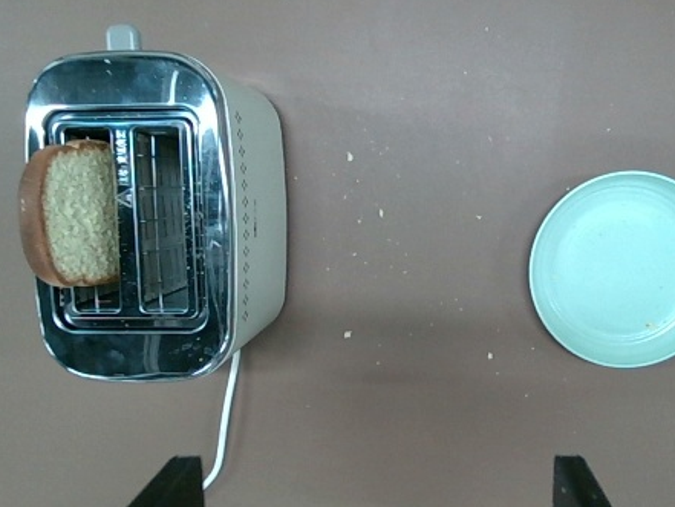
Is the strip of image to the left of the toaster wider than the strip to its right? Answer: No
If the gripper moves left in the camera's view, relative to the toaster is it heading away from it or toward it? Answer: Toward it
